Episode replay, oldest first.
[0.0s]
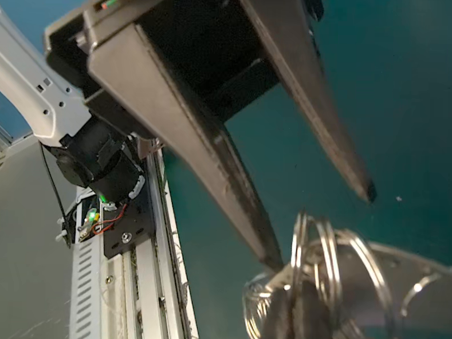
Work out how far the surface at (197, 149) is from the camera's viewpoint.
Around 12.1 cm
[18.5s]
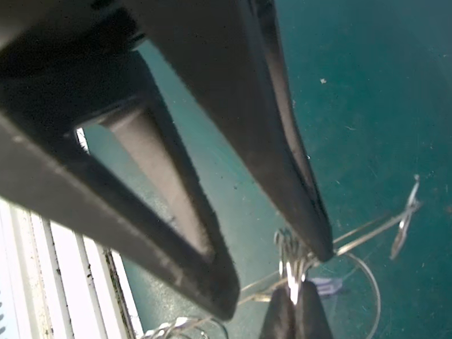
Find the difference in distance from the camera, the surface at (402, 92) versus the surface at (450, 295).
Around 4.9 cm
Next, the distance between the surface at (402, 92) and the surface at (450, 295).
Around 17.5 cm
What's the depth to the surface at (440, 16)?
Around 37.0 cm
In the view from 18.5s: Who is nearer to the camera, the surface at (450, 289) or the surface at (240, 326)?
The surface at (450, 289)
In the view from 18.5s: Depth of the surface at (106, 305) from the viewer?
Around 41.8 cm
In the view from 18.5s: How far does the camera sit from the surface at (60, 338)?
Around 42.4 cm
